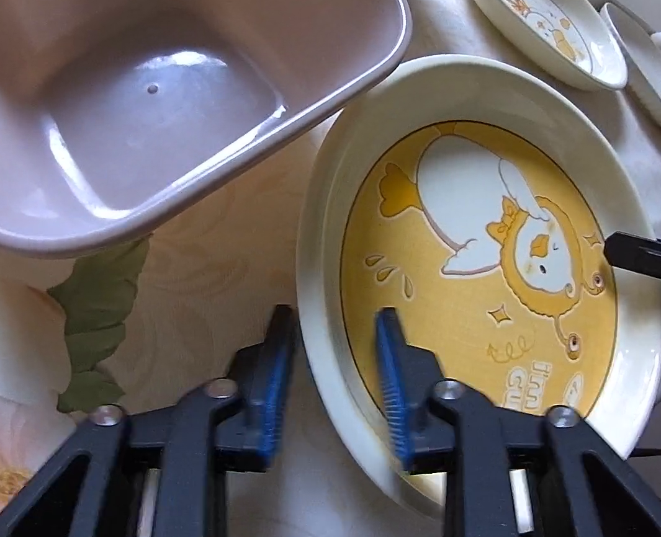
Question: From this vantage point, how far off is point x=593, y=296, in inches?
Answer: around 6.6 inches

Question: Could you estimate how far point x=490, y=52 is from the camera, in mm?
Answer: around 196 millimeters

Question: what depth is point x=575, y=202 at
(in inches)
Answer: around 6.9 inches

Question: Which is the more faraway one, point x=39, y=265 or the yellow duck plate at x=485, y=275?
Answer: the yellow duck plate at x=485, y=275

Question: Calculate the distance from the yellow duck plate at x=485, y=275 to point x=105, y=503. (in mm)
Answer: around 150 millimeters

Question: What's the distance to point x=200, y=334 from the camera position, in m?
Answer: around 0.119 meters

